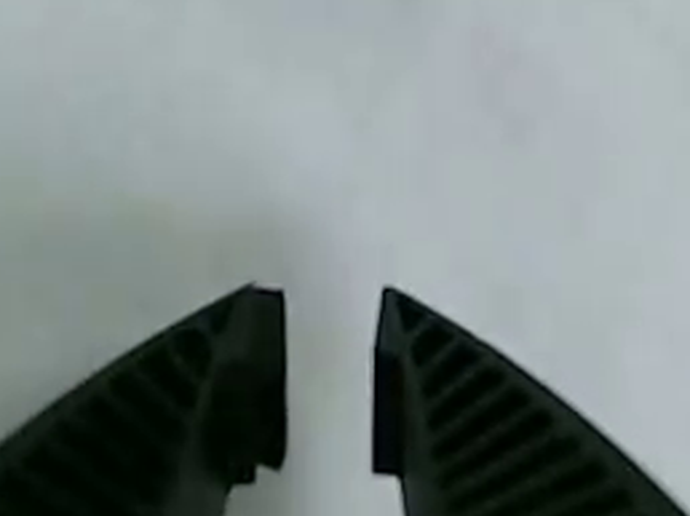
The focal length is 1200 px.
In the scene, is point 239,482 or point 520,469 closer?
point 520,469

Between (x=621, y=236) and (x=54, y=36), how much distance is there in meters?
0.068

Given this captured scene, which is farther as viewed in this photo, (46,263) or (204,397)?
(46,263)

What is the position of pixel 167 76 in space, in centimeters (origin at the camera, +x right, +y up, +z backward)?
(-2.0, 2.1, -13.6)

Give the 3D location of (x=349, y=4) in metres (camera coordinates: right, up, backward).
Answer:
(0.000, 0.029, -0.136)

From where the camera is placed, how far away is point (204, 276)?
135mm

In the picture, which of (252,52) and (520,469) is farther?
(252,52)

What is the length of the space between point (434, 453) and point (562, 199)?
43mm

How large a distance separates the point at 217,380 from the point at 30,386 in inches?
1.20

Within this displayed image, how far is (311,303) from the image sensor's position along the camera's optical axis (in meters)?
0.134

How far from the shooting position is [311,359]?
134 millimetres

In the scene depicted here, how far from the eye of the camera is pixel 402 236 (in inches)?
5.30

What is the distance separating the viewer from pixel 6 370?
13.4cm

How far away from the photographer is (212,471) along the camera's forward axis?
4.43 inches

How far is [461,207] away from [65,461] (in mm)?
53

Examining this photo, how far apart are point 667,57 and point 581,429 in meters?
0.051

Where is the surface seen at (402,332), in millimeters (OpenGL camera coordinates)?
(6, -7, -119)

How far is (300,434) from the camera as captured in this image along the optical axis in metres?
0.134

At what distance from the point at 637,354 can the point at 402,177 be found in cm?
3.2

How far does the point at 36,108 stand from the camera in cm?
13.6

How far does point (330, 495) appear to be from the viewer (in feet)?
0.438
